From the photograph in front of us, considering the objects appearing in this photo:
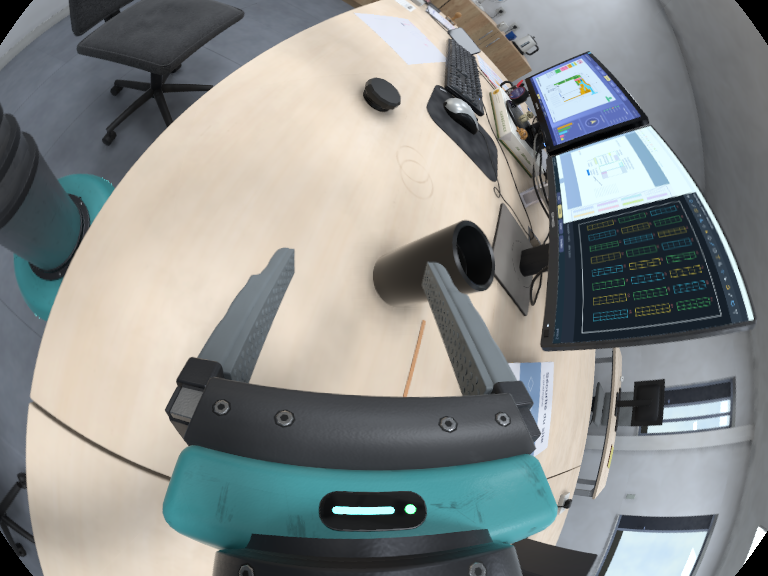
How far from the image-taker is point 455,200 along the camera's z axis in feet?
1.528

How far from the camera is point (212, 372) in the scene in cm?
6.6

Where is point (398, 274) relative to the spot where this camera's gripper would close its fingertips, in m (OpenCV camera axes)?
(0.030, -0.001, 0.120)

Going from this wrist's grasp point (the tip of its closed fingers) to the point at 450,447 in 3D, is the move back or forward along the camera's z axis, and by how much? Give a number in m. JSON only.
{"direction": "back", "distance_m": 0.116}

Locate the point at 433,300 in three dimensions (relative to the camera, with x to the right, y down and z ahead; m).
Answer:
(0.027, 0.007, 0.147)

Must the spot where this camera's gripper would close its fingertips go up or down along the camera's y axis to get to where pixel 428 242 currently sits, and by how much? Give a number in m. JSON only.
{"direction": "up", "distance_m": 0.031}

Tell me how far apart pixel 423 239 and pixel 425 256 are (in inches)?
1.00

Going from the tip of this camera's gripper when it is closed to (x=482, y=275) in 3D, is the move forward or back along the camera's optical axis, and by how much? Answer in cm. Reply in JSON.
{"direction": "forward", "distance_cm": 10.2}

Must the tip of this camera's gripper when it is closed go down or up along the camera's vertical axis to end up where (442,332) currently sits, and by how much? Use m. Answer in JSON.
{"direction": "down", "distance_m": 0.035}

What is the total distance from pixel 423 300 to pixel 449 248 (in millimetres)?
79

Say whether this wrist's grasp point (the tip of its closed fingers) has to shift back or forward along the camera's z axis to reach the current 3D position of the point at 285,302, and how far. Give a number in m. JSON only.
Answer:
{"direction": "forward", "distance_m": 0.092}

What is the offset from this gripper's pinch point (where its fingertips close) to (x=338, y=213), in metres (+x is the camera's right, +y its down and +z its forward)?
(-0.039, -0.075, 0.146)

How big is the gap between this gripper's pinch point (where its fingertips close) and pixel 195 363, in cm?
11.5

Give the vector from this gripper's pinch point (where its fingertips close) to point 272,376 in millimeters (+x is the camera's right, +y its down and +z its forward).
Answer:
(-92, 97, 70)

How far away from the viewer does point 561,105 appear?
1.871ft

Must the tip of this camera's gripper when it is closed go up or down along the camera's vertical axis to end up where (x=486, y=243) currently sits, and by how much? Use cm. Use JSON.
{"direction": "up", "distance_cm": 3.3}

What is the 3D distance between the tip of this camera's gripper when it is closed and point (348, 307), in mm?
140

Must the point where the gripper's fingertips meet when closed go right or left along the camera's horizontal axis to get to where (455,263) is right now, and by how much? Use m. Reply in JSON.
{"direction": "right", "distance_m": 0.076}

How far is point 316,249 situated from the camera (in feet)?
0.948

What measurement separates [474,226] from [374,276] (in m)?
0.129
